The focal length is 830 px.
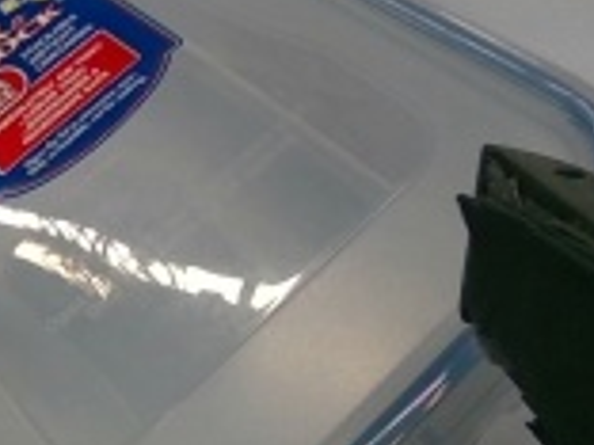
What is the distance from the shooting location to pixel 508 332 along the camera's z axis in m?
0.100

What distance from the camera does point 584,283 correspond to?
8.5 centimetres

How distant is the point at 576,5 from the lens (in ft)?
0.805

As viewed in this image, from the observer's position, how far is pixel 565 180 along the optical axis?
97 mm
